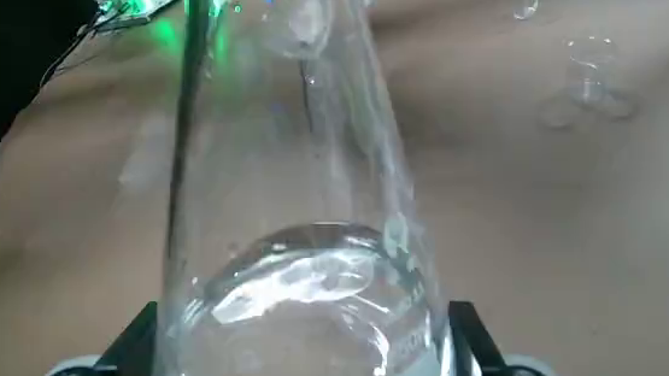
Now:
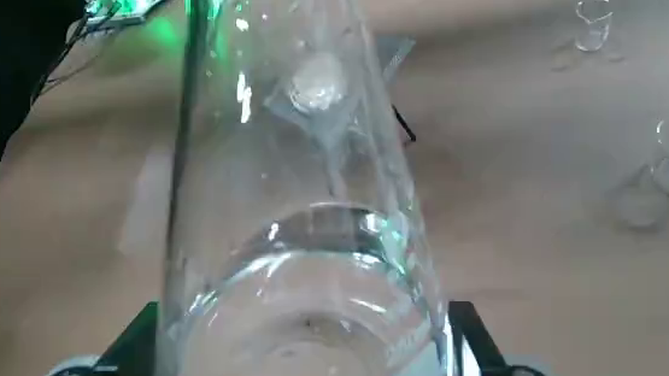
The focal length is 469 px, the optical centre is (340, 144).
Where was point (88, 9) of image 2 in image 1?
[101, 7]
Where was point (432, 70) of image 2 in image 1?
[398, 39]
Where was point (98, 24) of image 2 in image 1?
[107, 22]
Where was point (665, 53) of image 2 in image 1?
[581, 17]
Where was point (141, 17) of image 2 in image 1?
[147, 17]
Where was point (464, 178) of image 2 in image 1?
[421, 108]
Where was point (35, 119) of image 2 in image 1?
[44, 97]
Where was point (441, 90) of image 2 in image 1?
[405, 52]
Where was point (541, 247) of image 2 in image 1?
[482, 147]
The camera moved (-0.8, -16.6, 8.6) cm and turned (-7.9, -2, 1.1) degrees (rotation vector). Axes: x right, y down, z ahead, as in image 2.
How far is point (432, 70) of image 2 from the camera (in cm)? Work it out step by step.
Same point in image 1: (398, 39)
Lens distortion: small
Without the rotation = (398, 39) rotated by (7.9, 2, -1.1) degrees = (415, -34)
Shift in y = -34 - 70 = -104 px
Pixels from centre = -34 - 144 = -178 px
Depth = (focal length * move down - pixels from centre * move ahead) / shift = (469 * (-16.6) - (-178) * 8.6) / (-104) = (-7785.4 - (-1530.8)) / (-104) = -6254.6 / (-104) = 60.1 cm
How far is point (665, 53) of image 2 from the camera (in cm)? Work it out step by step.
Same point in image 1: (581, 17)
Lens distortion: small
Without the rotation = (581, 17) rotated by (7.9, 2, -1.1) degrees = (612, -64)
Shift in y = -64 - 53 = -117 px
Pixels from centre = -64 - 144 = -208 px
Depth = (focal length * move down - pixels from centre * move ahead) / shift = (469 * (-16.6) - (-208) * 8.6) / (-117) = (-7785.4 - (-1788.8)) / (-117) = -5996.6 / (-117) = 51.3 cm
